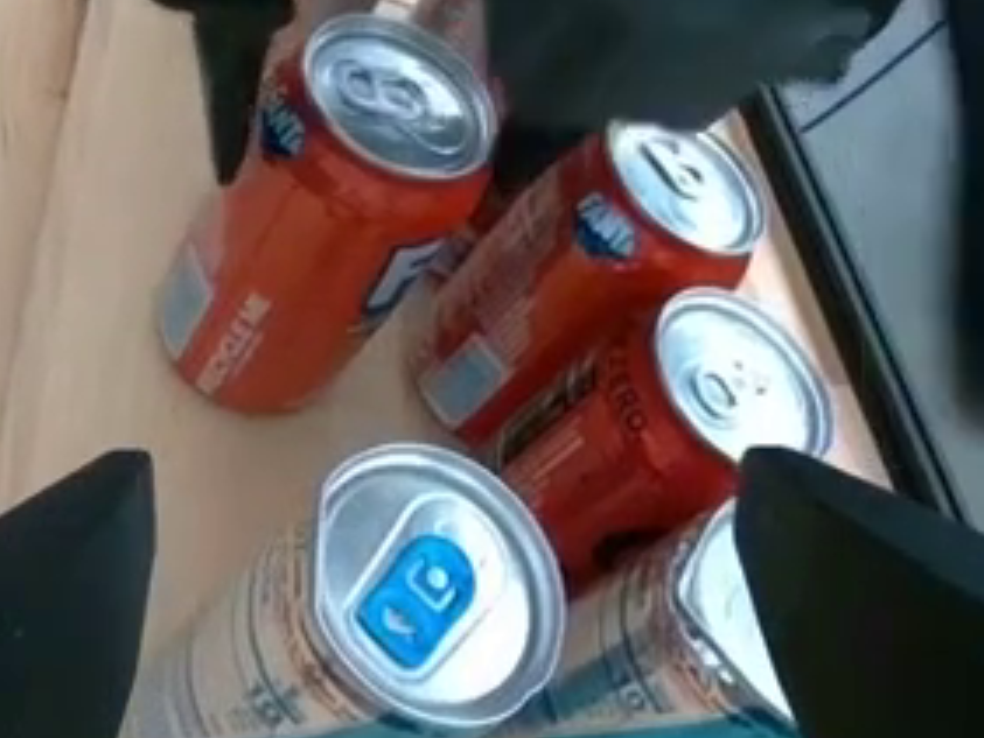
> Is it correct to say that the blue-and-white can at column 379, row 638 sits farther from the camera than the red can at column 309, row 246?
no
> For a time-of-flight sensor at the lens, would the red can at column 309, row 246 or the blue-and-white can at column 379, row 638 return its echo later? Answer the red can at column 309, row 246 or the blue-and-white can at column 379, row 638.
the red can
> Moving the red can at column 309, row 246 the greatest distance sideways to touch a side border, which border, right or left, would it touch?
right
